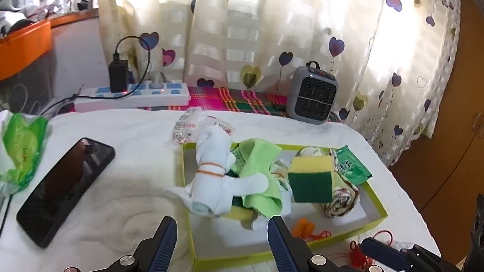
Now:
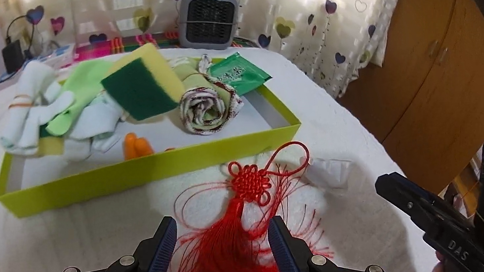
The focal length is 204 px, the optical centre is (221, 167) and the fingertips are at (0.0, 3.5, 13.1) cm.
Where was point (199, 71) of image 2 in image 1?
[334, 168]
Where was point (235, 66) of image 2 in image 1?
[347, 159]
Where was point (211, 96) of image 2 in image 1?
[348, 195]
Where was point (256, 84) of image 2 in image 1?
[362, 180]
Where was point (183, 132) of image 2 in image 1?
[322, 214]
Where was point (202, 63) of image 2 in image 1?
[333, 159]
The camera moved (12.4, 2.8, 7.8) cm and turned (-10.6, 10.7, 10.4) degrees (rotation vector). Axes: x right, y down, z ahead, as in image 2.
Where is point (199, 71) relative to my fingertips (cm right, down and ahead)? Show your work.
Match in image 1: (334, 168)
Lens distortion: too large to triangulate
Estimated depth ≈ 19.5 cm
Right of the camera ≈ -2.3 cm
Down from the camera ≈ -10.1 cm
From the fingertips = (right, down, depth) − fingertips = (-2.3, -10.1, 19.5) − (0.0, 3.5, 13.1) = (-2.3, -13.6, 6.4) cm
Between the fingers? no
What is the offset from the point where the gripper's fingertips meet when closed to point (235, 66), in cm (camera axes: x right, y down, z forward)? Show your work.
Match in image 1: (347, 159)
Lens distortion: too large to triangulate
Estimated depth ≈ 24.2 cm
Right of the camera ≈ 1.8 cm
Down from the camera ≈ -13.3 cm
From the fingertips = (right, down, depth) − fingertips = (1.8, -13.3, 24.2) − (0.0, 3.5, 13.1) = (1.8, -16.8, 11.1) cm
Between the fingers? no
